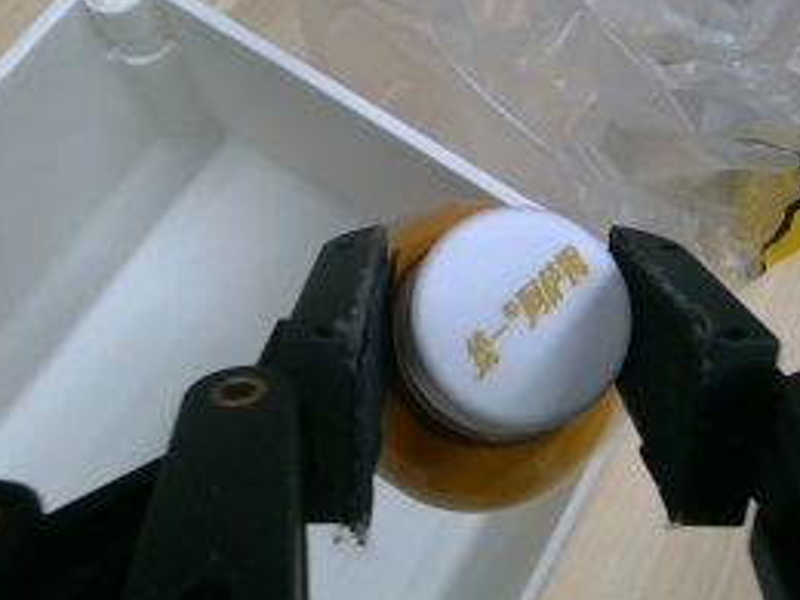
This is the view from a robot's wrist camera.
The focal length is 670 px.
measured distance the white cap @ (515,324) to the white tray @ (66,263) = 0.22 meters
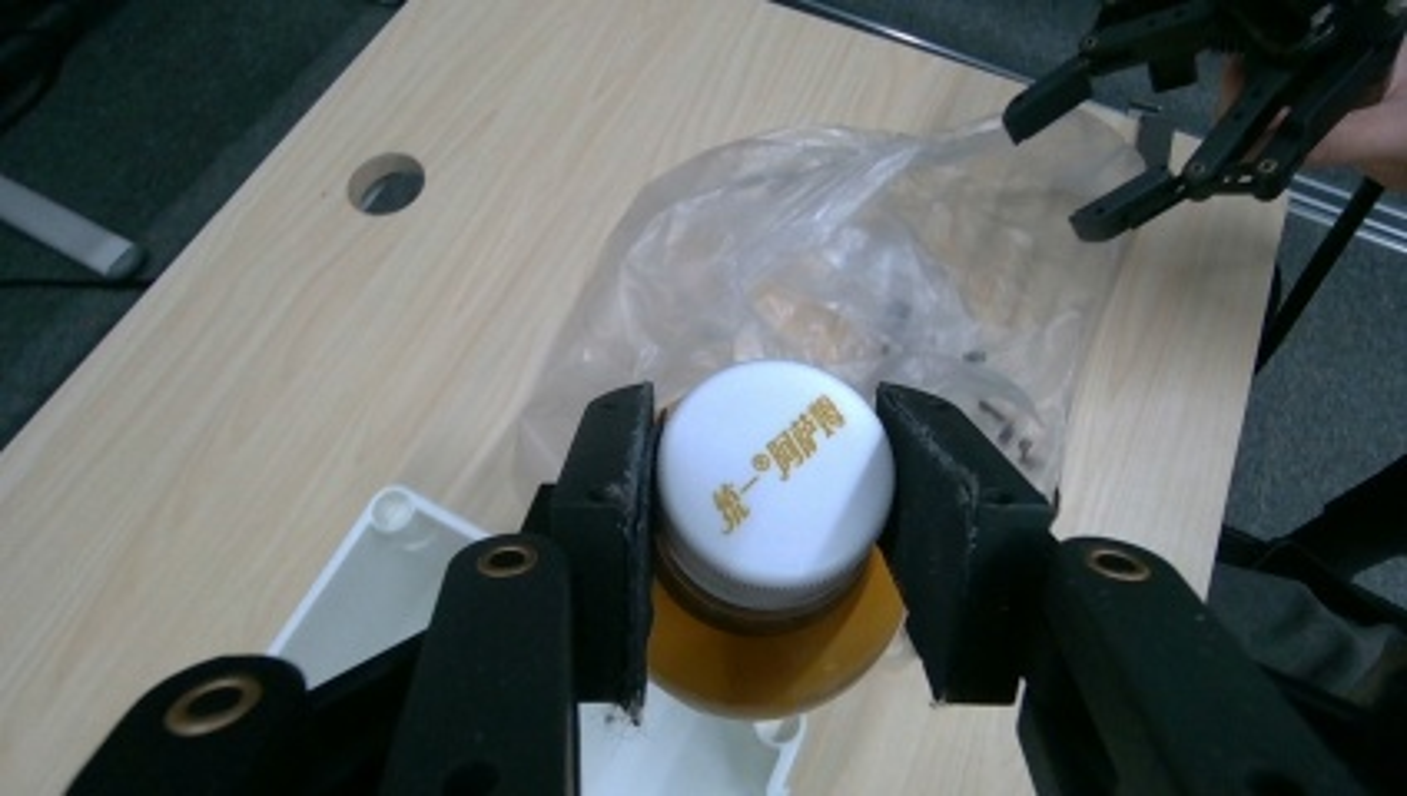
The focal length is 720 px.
measured distance the plastic bag @ (871,257) to the bottle @ (778,608) = 0.34 meters
